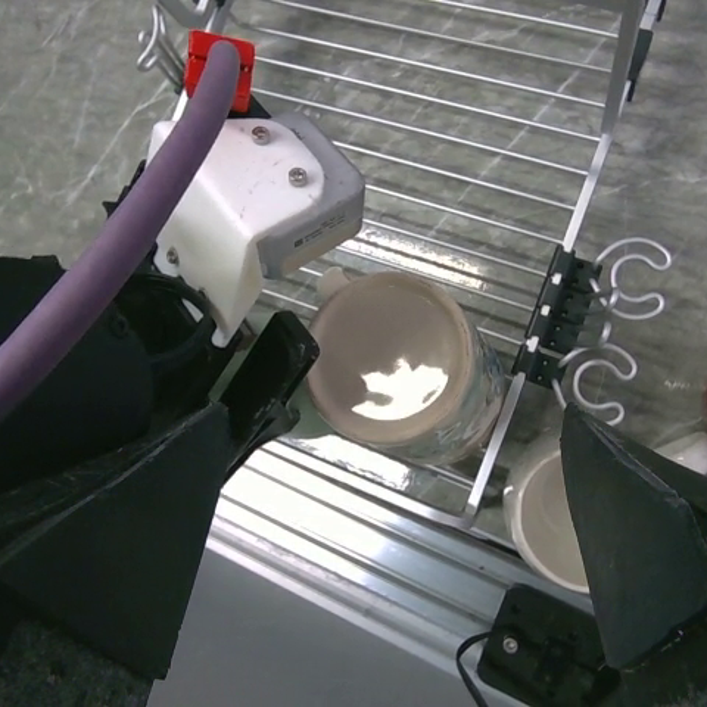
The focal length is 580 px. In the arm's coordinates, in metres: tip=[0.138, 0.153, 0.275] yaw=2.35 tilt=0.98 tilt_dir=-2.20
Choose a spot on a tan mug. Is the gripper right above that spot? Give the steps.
Tan mug: pixel (405, 379)
Where the gripper would land: (454, 414)
Gap right in the image: about -0.021 m
Gap up in the image: about 0.015 m
Image right, in the arm's axes = (cos(yaw), sin(yaw)) = (cos(2.35), sin(2.35)) = (-0.703, 0.711)
Image up, in the arm's axes = (-sin(yaw), cos(yaw)) = (-0.711, -0.703)
Move = gap right * image right + gap up * image up = -0.021 * (-0.703, 0.711) + 0.015 * (-0.711, -0.703) = (0.004, -0.025) m
New position = tip + move = (0.138, 0.153) + (0.004, -0.025) = (0.142, 0.128) m
Distance to move = sqrt(0.004^2 + (-0.025)^2) = 0.025 m
Lined up (within 0.02 m)? 0.025 >= 0.02, so no
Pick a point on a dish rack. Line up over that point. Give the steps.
Dish rack: pixel (475, 109)
Where the gripper would land: (454, 414)
Gap right in the image: about -0.016 m (measured in the arm's xy plane; from this camera angle, the point appears right of the landing spot)
Gap up in the image: about 0.225 m
Image right, in the arm's axes = (cos(yaw), sin(yaw)) = (cos(2.35), sin(2.35)) = (-0.703, 0.711)
Image up, in the arm's axes = (-sin(yaw), cos(yaw)) = (-0.711, -0.703)
Move = gap right * image right + gap up * image up = -0.016 * (-0.703, 0.711) + 0.225 * (-0.711, -0.703) = (-0.149, -0.170) m
New position = tip + move = (0.138, 0.153) + (-0.149, -0.170) = (-0.011, -0.017) m
Distance to move = sqrt((-0.149)^2 + (-0.170)^2) = 0.226 m
Lined up before the move (within 0.02 m)? 0.226 >= 0.02, so no
